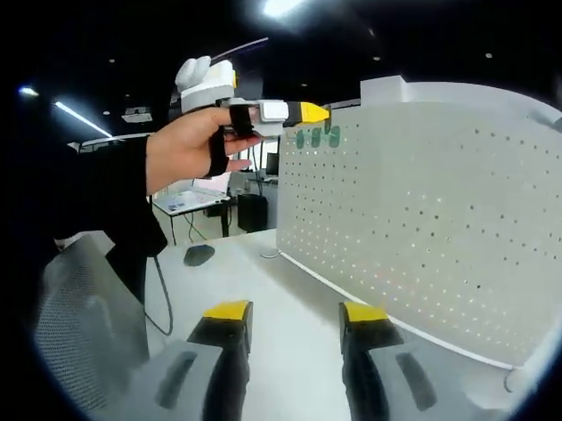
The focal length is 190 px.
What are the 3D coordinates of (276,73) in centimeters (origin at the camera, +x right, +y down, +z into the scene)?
(-12.5, -251.2, 279.2)

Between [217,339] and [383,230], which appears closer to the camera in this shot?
[217,339]

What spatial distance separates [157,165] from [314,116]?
18.9 cm

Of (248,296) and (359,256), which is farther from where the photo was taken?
(248,296)

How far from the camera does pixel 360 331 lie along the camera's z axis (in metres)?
0.07

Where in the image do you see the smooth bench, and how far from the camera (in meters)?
(264, 289), 0.373 meters

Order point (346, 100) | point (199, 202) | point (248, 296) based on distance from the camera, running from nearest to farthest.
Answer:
point (248, 296)
point (199, 202)
point (346, 100)

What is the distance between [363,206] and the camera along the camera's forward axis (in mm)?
302

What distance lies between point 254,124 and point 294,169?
0.26m

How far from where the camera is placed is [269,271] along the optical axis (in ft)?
1.46

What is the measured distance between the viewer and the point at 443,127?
0.17 meters

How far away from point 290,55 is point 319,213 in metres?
2.98

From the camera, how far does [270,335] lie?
0.25m

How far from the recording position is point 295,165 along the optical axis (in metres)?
0.45

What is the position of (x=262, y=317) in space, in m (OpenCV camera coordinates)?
(-0.035, 0.187, 0.293)

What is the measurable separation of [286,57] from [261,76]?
2.60 metres

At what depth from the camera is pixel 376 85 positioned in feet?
7.08

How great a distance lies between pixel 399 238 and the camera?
250 millimetres
